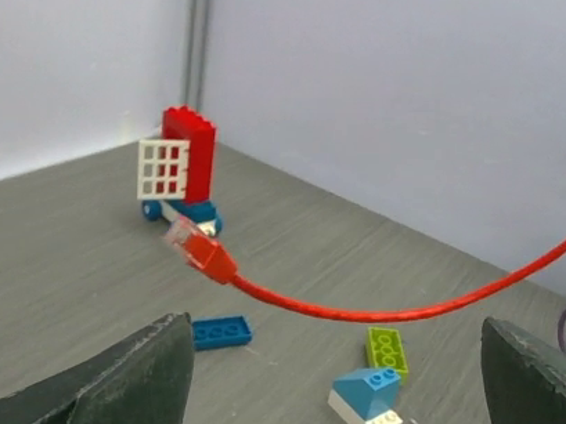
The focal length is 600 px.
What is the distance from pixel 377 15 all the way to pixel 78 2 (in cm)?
40.2

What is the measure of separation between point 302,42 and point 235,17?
0.423 ft

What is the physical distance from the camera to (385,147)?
0.90 metres

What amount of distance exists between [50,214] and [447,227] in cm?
53.6

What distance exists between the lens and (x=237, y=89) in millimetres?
1028

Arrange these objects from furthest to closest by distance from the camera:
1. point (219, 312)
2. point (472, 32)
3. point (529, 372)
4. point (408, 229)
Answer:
point (408, 229)
point (472, 32)
point (219, 312)
point (529, 372)

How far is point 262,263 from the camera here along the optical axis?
732 millimetres

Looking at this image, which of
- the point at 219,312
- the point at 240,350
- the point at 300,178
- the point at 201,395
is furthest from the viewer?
the point at 300,178

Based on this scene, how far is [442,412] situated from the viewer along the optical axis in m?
0.55

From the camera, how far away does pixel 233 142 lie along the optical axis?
41.95 inches

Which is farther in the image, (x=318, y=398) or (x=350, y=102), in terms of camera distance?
(x=350, y=102)

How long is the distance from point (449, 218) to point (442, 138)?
4.66 inches

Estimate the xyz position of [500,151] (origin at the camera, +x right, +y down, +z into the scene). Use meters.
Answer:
(0.297, -0.083, 0.796)

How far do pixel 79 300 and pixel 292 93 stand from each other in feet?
1.62

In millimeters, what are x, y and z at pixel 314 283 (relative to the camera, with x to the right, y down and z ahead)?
(39, 86, 709)

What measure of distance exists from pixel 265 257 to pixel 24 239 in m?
0.27

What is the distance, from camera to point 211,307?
0.64 m

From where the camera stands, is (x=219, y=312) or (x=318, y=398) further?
(x=219, y=312)

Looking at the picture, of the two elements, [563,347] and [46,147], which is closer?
[563,347]

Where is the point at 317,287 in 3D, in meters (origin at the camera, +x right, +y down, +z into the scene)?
(0.042, 0.090, 0.702)

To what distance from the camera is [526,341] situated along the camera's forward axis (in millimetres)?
112

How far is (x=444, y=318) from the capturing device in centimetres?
68.3

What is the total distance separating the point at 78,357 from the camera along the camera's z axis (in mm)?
548
